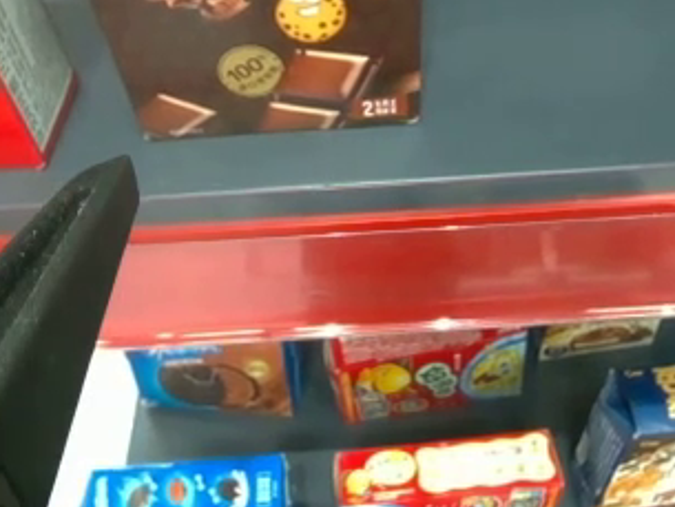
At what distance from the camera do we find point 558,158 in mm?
215

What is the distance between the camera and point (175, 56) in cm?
20.4

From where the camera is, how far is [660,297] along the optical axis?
0.218m

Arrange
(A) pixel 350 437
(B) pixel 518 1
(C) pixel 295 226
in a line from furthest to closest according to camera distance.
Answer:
1. (A) pixel 350 437
2. (B) pixel 518 1
3. (C) pixel 295 226

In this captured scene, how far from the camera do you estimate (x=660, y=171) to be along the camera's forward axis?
8.36 inches

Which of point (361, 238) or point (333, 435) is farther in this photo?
point (333, 435)

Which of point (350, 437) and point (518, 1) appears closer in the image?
point (518, 1)

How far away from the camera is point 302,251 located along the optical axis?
0.698ft

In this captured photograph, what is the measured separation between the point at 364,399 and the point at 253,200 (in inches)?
13.55

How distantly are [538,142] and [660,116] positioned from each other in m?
0.042

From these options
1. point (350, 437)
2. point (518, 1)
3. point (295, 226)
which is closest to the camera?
point (295, 226)

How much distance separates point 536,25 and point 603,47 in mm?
25

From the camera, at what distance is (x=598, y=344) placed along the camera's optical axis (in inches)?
22.18

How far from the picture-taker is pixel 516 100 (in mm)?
232

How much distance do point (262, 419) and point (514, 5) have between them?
15.43 inches

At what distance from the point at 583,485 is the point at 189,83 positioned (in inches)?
16.14

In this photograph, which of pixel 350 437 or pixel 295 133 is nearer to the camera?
pixel 295 133

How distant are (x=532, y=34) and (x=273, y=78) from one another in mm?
99

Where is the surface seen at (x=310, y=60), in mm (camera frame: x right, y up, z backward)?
(-7, 56, -209)

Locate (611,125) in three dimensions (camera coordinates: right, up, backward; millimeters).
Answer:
(86, 40, -223)

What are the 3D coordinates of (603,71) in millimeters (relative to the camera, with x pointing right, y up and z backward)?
(89, 61, -238)

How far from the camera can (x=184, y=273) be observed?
21.6 cm

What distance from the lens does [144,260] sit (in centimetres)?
21.5
